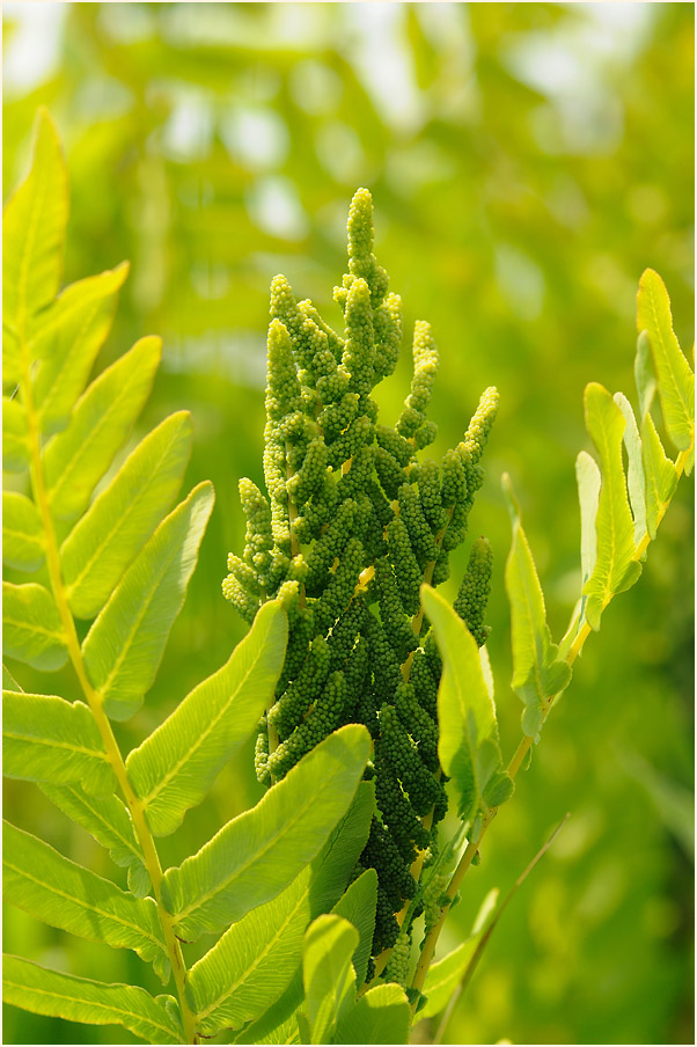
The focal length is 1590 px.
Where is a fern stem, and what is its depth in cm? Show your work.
Pixel: (520, 756)
Opposite edges: (413, 1011), (691, 446)
Size in the image = sqrt((691 - 413)^2 + (1011 - 446)^2) = 630 px
Physical size ≈ 10.8 cm
Depth = focal length * physical size / size in the image = 1590 * 10.8 / 630 = 27.3 cm
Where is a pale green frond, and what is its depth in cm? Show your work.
Pixel: (529, 628)
Opposite edges: (506, 477), (538, 730)
Size in the image = sqrt((538 - 506)^2 + (730 - 477)^2) = 255 px
Physical size ≈ 4.2 cm
Depth = focal length * physical size / size in the image = 1590 * 4.2 / 255 = 26.2 cm
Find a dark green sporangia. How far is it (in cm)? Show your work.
Pixel: (361, 554)
Opposite edges: (356, 195), (384, 947)
Size in the image = sqrt((384 - 356)^2 + (947 - 195)^2) = 753 px
Physical size ≈ 12.6 cm
Depth = focal length * physical size / size in the image = 1590 * 12.6 / 753 = 26.6 cm
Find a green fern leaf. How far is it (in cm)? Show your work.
Pixel: (145, 608)
Opposite edges: (105, 710), (203, 483)
Size in the image = sqrt((203 - 105)^2 + (710 - 483)^2) = 247 px
Physical size ≈ 4.0 cm
Depth = focal length * physical size / size in the image = 1590 * 4.0 / 247 = 25.7 cm
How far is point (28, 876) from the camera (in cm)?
26.1
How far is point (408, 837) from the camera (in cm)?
26.4
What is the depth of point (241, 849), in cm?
25.6
